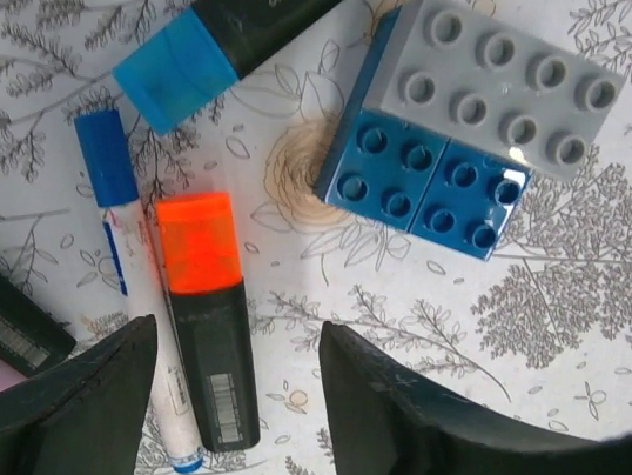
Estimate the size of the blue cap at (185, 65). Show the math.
Physical size ≈ 3.1 cm
Opposite edges: (134, 103), (215, 43)
Apparent size = √((215 − 134)² + (103 − 43)²) = 101 px
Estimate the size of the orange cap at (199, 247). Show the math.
Physical size ≈ 3.3 cm
Opposite edges: (191, 196), (207, 291)
Apparent size = √((207 − 191)² + (291 − 196)²) = 96 px
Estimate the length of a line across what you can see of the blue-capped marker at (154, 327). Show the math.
Physical size ≈ 14.1 cm
Opposite edges: (95, 113), (194, 471)
Apparent size = √((194 − 95)² + (471 − 113)²) = 371 px
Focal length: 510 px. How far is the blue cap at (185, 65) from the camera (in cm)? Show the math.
Distance = focal length × physical size / apparent size = 510 × 3.1 / 101 = 15.7 cm
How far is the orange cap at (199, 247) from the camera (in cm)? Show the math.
Distance = focal length × physical size / apparent size = 510 × 3.3 / 96 = 17.5 cm
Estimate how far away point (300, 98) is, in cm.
17.5
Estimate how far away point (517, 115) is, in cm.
13.9
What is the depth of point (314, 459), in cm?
22.2
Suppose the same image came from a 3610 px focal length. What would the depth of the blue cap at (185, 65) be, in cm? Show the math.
Distance = focal length × physical size / apparent size = 3610 × 3.1 / 101 = 110.8 cm
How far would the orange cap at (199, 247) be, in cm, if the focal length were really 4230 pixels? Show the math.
Distance = focal length × physical size / apparent size = 4230 × 3.3 / 96 = 145.4 cm
